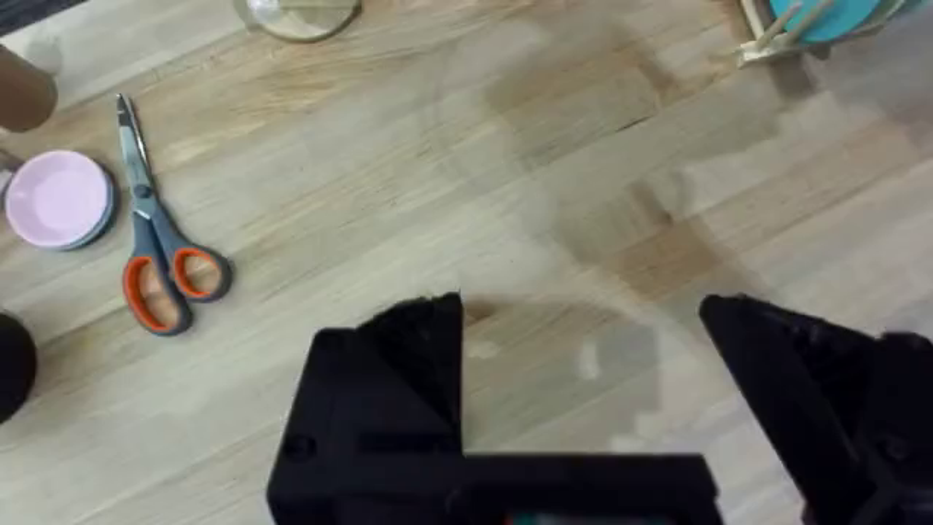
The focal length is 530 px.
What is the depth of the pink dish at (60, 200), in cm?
43.5
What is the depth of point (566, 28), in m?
0.462
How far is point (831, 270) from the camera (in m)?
0.424
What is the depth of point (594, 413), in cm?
40.7
